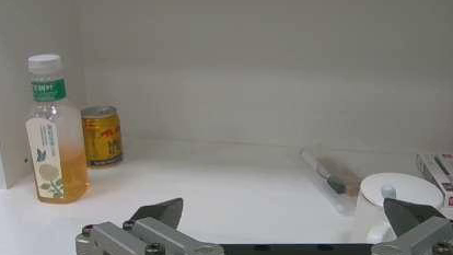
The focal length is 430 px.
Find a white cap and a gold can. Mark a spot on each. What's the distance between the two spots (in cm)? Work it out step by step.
White cap: at (43, 64), depth ~ 55.7 cm
Gold can: at (101, 118), depth ~ 69.1 cm
Gap across the image ~ 7.9 cm
Depth gap = 69.1 - 55.7 = 13.4 cm
Total distance = sqrt(gap across the image**2 + depth gap**2) = sqrt(7.9**2 + 13.4**2) = 15.6 cm
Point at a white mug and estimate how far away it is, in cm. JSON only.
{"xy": [371, 228], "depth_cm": 42.6}
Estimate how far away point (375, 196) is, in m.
0.44
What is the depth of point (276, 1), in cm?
73.2
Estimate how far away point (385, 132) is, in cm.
77.4
